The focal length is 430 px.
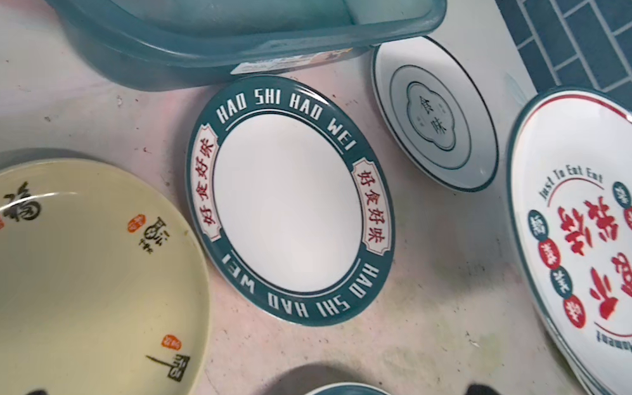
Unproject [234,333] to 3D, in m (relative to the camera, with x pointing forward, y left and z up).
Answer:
(0.276, 0.054, -0.080)

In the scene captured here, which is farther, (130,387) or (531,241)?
(531,241)

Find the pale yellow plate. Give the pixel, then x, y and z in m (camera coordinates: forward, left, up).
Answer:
(45, 305), at (0.212, 0.142, -0.053)

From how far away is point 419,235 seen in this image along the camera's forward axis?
40.9 centimetres

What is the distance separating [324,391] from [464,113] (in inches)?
13.81

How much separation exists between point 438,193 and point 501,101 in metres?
0.224

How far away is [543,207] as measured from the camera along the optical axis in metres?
0.269

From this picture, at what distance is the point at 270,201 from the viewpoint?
0.319m

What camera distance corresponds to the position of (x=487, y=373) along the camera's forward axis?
1.327ft

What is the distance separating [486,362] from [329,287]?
6.94 inches

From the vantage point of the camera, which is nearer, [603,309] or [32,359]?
[32,359]

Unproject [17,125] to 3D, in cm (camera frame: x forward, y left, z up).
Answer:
(22.7, 17.6, 3.9)

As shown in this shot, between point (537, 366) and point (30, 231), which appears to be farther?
point (537, 366)

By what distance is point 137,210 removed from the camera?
25.2 centimetres

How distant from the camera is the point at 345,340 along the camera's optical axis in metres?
0.328

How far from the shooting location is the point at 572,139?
296 mm

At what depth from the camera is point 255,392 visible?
274mm

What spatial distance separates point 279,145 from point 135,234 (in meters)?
0.133
